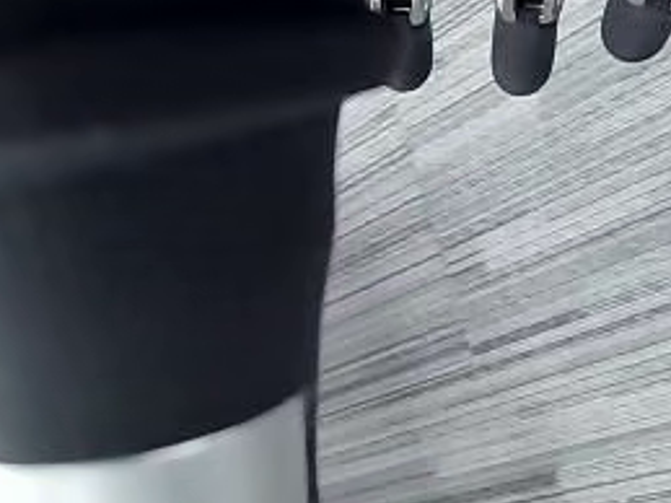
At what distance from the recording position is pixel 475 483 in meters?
0.753

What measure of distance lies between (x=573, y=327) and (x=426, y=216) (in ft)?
0.625

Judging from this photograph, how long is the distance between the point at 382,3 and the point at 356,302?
0.705 metres

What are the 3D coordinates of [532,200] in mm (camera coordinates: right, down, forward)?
(179, -47, 698)

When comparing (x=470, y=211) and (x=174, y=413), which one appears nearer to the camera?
(x=174, y=413)

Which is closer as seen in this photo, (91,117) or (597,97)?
(91,117)

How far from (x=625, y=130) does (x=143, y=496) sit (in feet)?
2.109

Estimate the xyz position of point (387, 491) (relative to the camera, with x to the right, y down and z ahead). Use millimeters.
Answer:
(56, 256, 828)

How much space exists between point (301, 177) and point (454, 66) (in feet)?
2.366

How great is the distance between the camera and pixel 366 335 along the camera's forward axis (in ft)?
2.753

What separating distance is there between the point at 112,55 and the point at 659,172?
2.084 ft

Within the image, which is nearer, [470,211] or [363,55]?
[363,55]

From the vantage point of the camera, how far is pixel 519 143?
706mm

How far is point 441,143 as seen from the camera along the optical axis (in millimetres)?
767

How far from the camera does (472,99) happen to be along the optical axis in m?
0.741

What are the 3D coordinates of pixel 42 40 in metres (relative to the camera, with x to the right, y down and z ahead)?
(-0.017, -0.012, 0.048)

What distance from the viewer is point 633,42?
0.185m

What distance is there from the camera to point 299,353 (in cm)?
6.7

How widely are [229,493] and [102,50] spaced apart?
3.4 centimetres

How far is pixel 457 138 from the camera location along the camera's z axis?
754mm

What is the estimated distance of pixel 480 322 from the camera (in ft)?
2.431
